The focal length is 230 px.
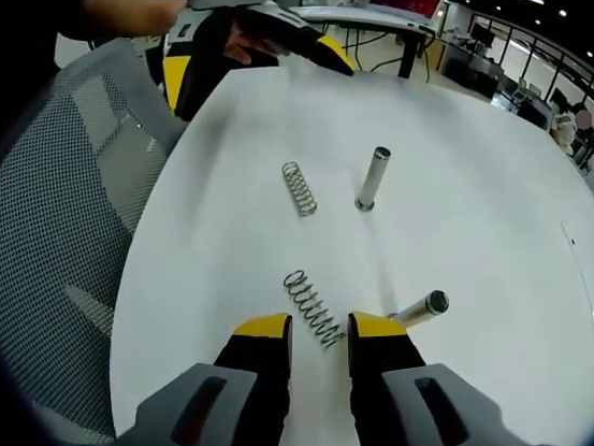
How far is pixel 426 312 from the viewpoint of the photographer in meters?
0.085

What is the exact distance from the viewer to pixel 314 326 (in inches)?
5.13

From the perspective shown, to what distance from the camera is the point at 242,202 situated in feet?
0.624

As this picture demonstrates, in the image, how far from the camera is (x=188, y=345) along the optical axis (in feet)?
0.396

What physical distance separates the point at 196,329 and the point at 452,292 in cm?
18.6

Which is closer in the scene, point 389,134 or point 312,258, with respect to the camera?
point 312,258

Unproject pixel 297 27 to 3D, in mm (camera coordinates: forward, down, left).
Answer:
(156, -183, 4)

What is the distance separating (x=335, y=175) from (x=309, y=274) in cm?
10.2

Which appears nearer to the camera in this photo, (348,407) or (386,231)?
(348,407)

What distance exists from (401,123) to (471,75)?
16.257ft

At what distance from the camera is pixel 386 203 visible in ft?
0.625

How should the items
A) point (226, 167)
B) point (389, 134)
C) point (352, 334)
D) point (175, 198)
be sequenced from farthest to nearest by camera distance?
point (389, 134), point (226, 167), point (175, 198), point (352, 334)

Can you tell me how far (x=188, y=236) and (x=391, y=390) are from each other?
170 mm

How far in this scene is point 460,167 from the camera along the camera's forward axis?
229mm

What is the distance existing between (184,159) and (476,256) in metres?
0.312

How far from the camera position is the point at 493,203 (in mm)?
194

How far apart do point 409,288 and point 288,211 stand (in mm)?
112

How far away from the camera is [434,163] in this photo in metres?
0.229

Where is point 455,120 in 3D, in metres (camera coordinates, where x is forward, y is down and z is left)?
(0.313, -0.187, -0.289)

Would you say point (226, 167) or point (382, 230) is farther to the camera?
point (226, 167)

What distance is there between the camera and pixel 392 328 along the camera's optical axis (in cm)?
8.7

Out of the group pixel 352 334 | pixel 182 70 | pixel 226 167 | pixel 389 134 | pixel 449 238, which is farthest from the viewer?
pixel 389 134

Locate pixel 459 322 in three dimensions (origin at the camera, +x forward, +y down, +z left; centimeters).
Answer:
(12.5, 7.5, -11.7)
